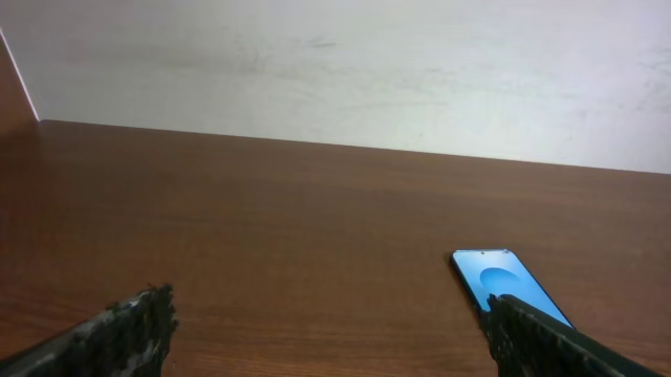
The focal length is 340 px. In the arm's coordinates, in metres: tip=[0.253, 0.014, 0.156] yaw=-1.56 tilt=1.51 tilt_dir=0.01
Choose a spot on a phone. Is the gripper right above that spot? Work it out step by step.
Phone: pixel (493, 272)
Where the gripper would land: below the picture
Gap right in the picture ≈ 0.171 m
Gap up in the picture ≈ 0.194 m
Picture right, in the arm's axes = (cos(yaw), sin(yaw)) = (cos(-1.56), sin(-1.56)) = (0.011, -1.000)
Picture up, in the arm's axes = (-sin(yaw), cos(yaw)) = (1.000, 0.011)
Move = gap right × picture right + gap up × picture up = 0.171 × (0.011, -1.000) + 0.194 × (1.000, 0.011) = (0.196, -0.169) m
Target = tip + move = (0.253, 0.014) + (0.196, -0.169) = (0.449, -0.155) m
Length of the move = √(0.196² + (-0.169)²) = 0.259 m
Lined up (within 0.02 m)? 0.259 ≥ 0.02, so no
